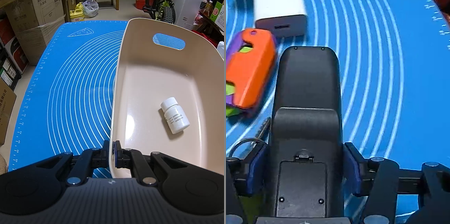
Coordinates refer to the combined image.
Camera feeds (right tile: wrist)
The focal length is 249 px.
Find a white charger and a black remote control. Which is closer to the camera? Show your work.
White charger: pixel (280, 8), depth ≈ 20.3 cm
Black remote control: pixel (306, 105), depth ≈ 13.5 cm
Compare the depths: 13.5 < 20.3
Answer: black remote control
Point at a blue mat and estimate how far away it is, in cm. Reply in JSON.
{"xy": [389, 65], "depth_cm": 21.2}
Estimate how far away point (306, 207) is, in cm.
9.7
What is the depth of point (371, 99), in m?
0.20
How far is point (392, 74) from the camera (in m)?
0.21
